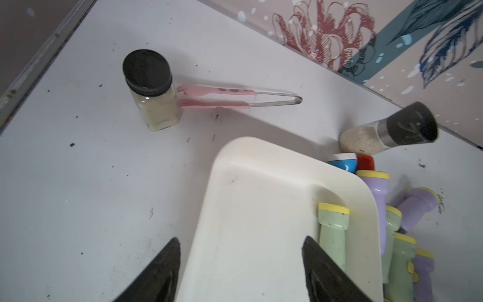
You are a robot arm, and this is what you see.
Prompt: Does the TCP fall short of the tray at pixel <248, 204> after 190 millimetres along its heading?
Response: No

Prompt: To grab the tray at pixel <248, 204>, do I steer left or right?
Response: Right

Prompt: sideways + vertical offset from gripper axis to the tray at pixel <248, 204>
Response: 12 millimetres right / 105 millimetres down

